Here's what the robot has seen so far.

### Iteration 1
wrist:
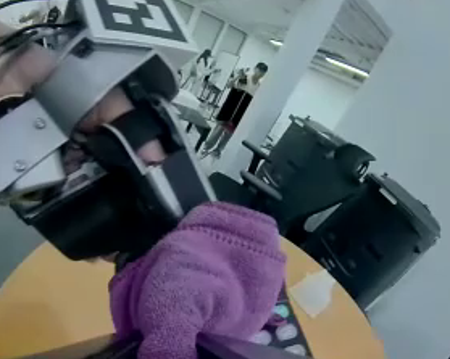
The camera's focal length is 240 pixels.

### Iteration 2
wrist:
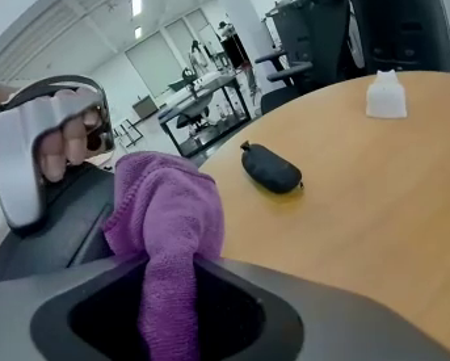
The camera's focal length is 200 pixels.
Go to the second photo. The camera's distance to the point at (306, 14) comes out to 1.199 m.
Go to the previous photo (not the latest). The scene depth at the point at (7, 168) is 0.077 m.
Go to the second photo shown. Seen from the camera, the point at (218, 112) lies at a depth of 2.677 m.
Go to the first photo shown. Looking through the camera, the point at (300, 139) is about 1.950 m away.
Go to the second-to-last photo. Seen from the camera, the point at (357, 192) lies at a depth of 1.187 m.
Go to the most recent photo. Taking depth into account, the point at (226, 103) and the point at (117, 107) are 3.264 m apart.
